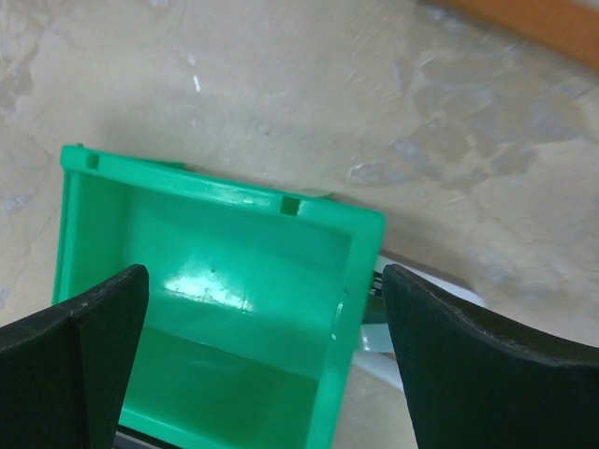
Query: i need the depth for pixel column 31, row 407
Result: That's 7.2 centimeters.
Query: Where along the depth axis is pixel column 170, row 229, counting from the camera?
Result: 24.8 centimeters or so.
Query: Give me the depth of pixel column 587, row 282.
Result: About 21.1 centimeters.
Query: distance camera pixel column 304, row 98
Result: 22.9 centimeters, roughly.
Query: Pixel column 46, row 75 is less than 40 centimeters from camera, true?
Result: Yes.
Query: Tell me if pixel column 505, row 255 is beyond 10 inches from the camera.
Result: No.
